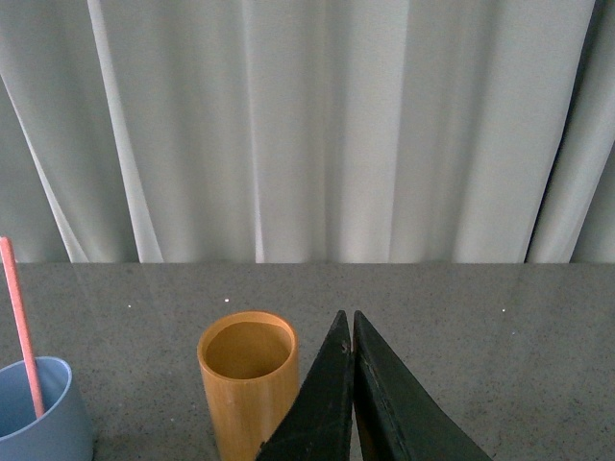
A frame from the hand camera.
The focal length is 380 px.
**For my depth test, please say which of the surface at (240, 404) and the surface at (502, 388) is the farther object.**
the surface at (502, 388)

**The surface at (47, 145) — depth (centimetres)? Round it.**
53 centimeters

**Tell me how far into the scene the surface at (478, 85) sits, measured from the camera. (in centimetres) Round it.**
51 centimeters

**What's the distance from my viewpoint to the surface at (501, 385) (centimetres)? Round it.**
42 centimeters

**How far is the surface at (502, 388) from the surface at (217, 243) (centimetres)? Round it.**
47 centimeters

